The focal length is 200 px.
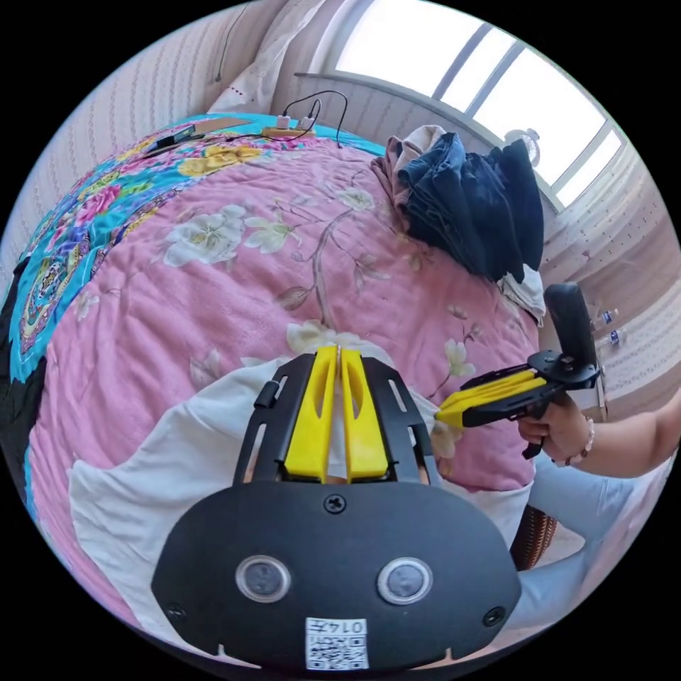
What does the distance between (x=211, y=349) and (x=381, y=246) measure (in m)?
0.28

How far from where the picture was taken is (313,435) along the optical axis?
0.232 ft

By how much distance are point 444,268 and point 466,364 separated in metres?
0.19

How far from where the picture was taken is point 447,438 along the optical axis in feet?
0.69

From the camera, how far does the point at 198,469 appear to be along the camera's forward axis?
0.422 feet

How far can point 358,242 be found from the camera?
280 millimetres

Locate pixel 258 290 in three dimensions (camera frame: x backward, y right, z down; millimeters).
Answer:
(-205, -94, -62)

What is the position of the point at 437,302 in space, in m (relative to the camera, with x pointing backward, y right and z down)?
(-0.291, 0.149, -0.070)

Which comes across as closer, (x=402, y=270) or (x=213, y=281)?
(x=213, y=281)

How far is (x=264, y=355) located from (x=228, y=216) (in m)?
0.23

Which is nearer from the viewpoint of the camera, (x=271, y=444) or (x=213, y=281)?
(x=271, y=444)

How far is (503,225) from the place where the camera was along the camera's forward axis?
0.25 meters

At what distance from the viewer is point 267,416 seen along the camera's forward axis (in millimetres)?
76

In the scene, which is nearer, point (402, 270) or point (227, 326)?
point (227, 326)

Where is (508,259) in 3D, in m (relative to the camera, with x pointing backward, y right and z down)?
(-0.306, 0.342, -0.180)

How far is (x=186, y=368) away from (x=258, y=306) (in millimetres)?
98

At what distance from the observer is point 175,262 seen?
179 millimetres

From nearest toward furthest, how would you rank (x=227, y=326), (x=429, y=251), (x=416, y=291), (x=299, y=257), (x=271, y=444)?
(x=271, y=444) → (x=227, y=326) → (x=299, y=257) → (x=416, y=291) → (x=429, y=251)

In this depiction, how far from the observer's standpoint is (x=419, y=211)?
0.31 m

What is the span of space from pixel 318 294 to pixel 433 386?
0.592 feet

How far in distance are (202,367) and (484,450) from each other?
1.181 ft

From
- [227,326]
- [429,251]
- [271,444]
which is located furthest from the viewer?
[429,251]

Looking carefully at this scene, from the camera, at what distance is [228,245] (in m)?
0.21
